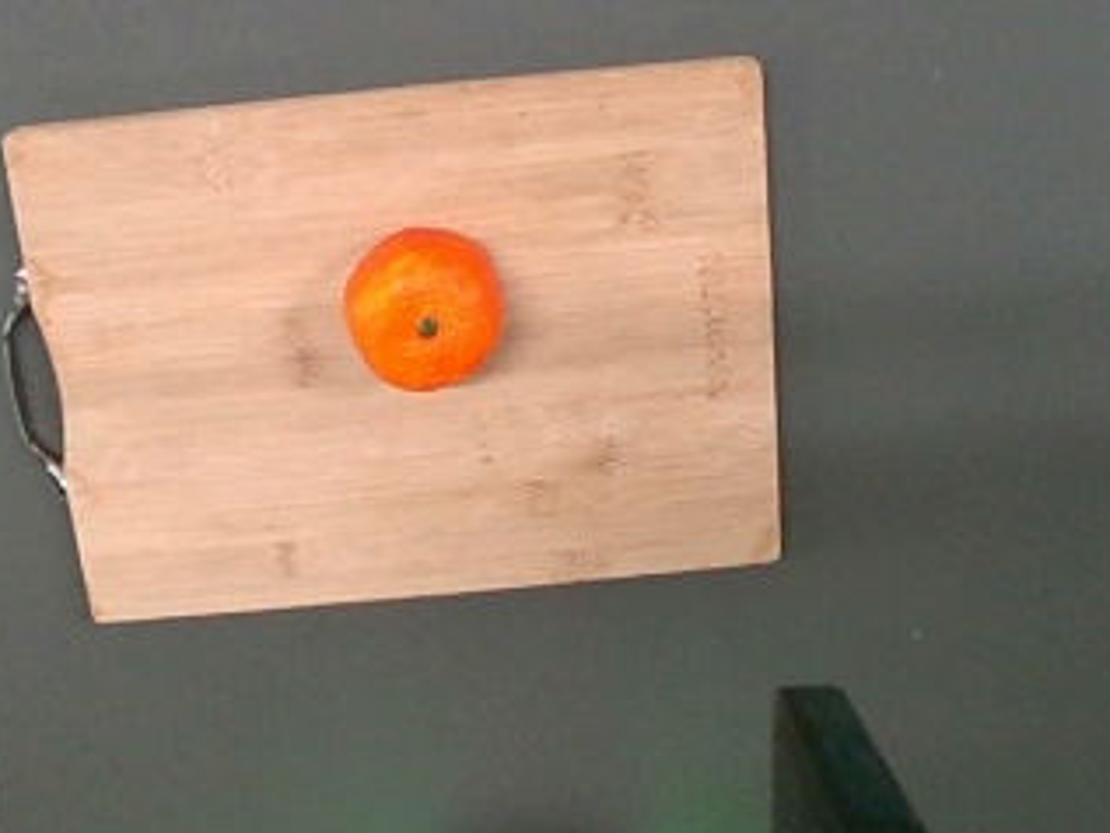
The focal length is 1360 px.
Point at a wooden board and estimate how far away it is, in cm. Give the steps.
Position in the image: (243, 470)
Edge pixels: (58, 375), (769, 308)
Apparent span = sqrt((769 - 58)**2 + (375 - 308)**2) = 714 px
True span ~ 32.5 cm
Depth = focal length * true span / apparent span = 1360 * 32.5 / 714 = 61.9 cm
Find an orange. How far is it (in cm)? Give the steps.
Position in the image: (425, 302)
Edge pixels: (423, 229), (423, 390)
Apparent span = 390 - 229 = 161 px
True span ~ 6.8 cm
Depth = focal length * true span / apparent span = 1360 * 6.8 / 161 = 57.4 cm
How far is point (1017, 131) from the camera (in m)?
0.609
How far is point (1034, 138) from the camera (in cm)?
61.0
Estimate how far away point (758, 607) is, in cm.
66.5
